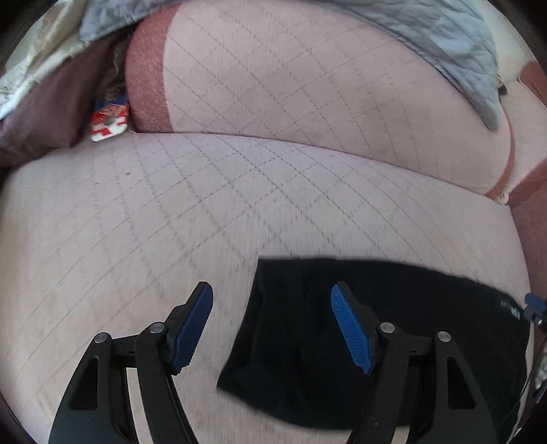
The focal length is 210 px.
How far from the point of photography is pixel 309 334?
136mm

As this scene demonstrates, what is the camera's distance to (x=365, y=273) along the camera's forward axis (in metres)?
0.165

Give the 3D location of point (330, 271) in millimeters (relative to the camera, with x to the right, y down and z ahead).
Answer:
(46, 34, 162)

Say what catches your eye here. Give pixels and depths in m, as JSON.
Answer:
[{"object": "pink bolster", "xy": [308, 89], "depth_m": 0.219}, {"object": "black pants", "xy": [416, 299], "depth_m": 0.157}, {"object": "quilted pink bed", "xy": [171, 222], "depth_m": 0.169}]

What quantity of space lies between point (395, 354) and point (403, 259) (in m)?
0.153

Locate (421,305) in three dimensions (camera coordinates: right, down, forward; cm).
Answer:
(14.1, 7.3, 15.4)

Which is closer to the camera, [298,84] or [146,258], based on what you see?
[146,258]

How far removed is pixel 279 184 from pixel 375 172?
5.09 inches

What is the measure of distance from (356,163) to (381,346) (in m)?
0.223

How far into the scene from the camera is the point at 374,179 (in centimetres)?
22.8

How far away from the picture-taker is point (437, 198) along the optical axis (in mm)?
235

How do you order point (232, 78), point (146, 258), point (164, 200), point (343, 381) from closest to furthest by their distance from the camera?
point (343, 381), point (146, 258), point (164, 200), point (232, 78)

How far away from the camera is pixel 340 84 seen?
0.687 ft

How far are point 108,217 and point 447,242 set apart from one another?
388mm

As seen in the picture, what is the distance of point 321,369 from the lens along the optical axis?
12.5 centimetres

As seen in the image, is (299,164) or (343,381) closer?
(343,381)

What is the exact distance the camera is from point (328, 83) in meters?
0.210

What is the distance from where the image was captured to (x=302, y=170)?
216 millimetres
